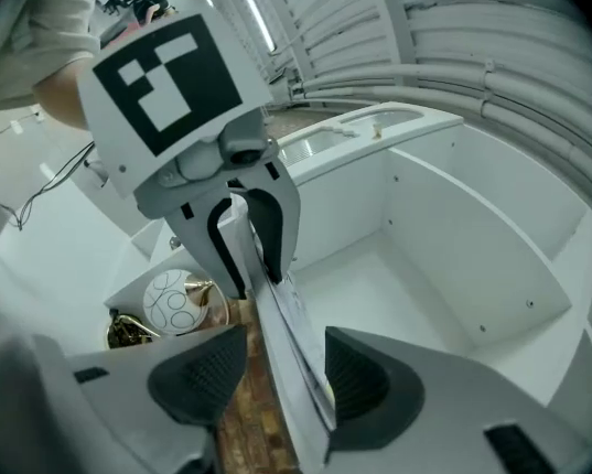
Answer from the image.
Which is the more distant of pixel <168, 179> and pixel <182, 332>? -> pixel <182, 332>
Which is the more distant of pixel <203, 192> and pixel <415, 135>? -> pixel <415, 135>
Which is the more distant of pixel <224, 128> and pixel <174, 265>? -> pixel <174, 265>
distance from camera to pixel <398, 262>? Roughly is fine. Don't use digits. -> thirty-eight centimetres
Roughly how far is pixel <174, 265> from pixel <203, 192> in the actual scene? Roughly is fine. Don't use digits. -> twenty-eight centimetres
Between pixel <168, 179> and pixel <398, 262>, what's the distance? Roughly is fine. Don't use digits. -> forty-six centimetres
